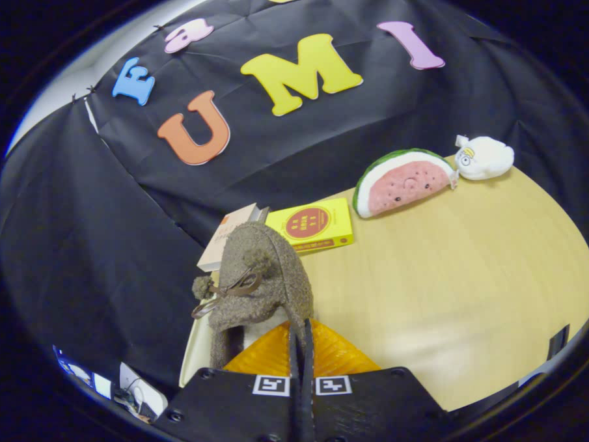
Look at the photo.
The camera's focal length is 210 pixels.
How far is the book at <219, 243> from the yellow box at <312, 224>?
33.3 cm.
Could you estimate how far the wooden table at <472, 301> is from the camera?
24.7 cm.
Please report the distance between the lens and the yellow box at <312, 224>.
59.0 cm.
